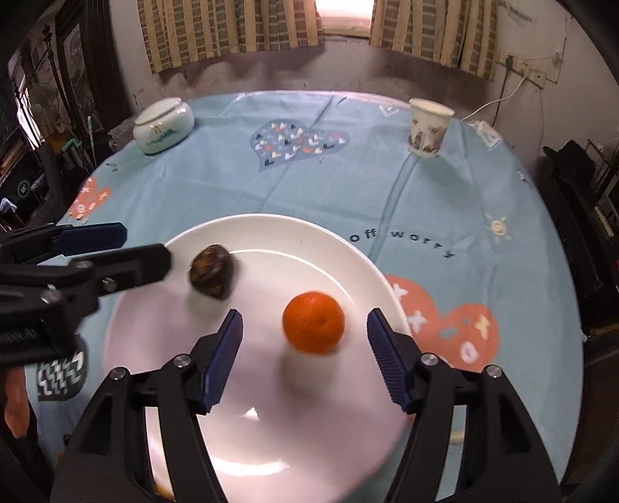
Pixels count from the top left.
Operator: Distance between the point at (312,258) and the point at (465,308) please
Options: 0.100 m | 0.154 m
Robot: 0.154 m
Operator: Give me the direct distance from the point at (282,164) to the point at (206,304).
Options: 0.218 m | 0.107 m | 0.052 m | 0.026 m
Robot: 0.218 m
Operator: Could you estimate how far the point at (282,164) is from the camera?
Options: 0.146 m | 0.320 m
Robot: 0.320 m
Operator: Looking at this photo, is the point at (455,156) farther from the camera than the point at (312,258)?
Options: No | Yes
Robot: Yes
Operator: Work out how far the point at (103,214) is from the camera's viewpoint.
Options: 0.292 m | 0.191 m | 0.082 m | 0.125 m
Robot: 0.292 m
